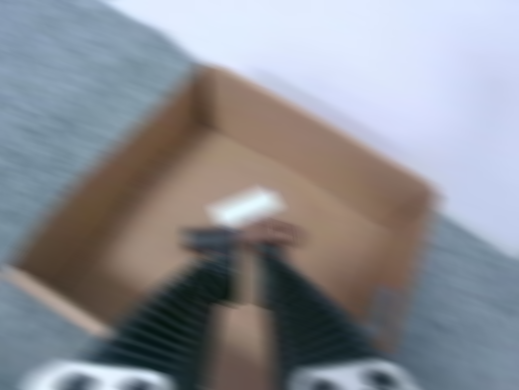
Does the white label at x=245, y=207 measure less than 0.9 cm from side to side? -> nope
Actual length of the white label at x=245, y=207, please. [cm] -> approximately 5.1 cm
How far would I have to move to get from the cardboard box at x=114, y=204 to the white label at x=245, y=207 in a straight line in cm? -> approximately 9.4 cm
